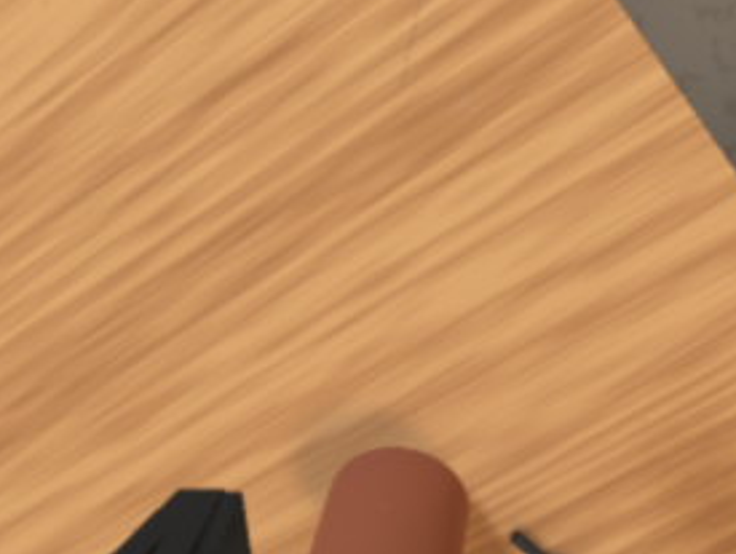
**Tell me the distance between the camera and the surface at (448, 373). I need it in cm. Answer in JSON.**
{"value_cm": 28}

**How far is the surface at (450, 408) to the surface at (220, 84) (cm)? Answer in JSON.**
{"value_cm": 9}

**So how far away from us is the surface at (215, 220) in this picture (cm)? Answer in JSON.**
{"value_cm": 27}

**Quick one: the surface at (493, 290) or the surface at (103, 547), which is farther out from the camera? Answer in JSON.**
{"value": "surface at (103, 547)"}

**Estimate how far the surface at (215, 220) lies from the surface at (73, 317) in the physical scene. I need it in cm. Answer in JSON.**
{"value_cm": 4}

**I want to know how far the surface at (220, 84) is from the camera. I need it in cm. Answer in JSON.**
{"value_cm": 26}

